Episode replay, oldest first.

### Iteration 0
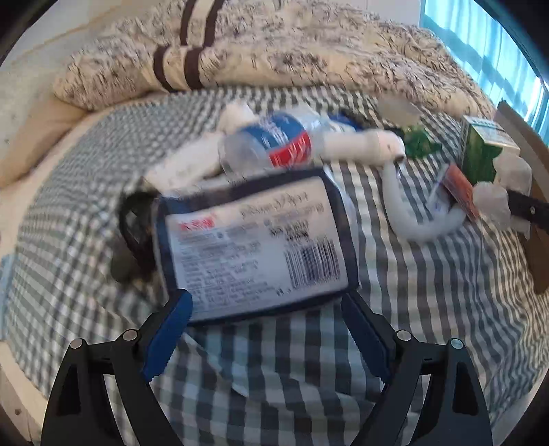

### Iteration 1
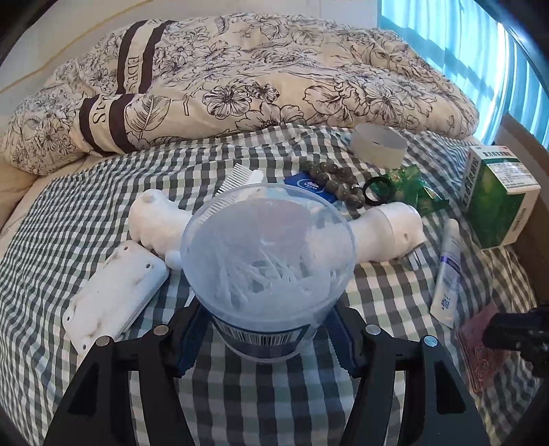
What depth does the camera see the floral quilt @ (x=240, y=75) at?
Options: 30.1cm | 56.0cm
30.1cm

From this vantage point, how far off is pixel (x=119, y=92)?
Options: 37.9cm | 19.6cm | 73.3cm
37.9cm

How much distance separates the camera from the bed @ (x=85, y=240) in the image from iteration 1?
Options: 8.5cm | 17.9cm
17.9cm

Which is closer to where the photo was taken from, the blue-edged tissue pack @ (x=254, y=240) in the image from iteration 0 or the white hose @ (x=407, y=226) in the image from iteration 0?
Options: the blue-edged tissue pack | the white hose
the blue-edged tissue pack

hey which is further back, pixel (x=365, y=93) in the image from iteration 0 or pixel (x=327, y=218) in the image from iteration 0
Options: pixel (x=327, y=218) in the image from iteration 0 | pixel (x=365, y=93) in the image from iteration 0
pixel (x=365, y=93) in the image from iteration 0

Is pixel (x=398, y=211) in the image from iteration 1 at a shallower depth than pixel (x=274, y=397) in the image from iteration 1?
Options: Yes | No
No

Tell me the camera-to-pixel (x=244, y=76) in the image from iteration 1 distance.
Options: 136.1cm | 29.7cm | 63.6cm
29.7cm

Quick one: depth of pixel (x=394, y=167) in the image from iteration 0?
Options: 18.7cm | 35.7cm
18.7cm

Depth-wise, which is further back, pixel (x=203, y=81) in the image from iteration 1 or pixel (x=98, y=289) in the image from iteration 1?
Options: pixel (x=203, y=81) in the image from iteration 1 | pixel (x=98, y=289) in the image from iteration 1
pixel (x=203, y=81) in the image from iteration 1

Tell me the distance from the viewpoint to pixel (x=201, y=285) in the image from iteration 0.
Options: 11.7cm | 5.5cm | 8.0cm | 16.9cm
11.7cm

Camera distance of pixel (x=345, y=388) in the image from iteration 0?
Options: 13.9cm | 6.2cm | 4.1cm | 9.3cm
9.3cm

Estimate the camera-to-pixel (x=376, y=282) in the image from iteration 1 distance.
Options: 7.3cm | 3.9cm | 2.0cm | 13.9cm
13.9cm

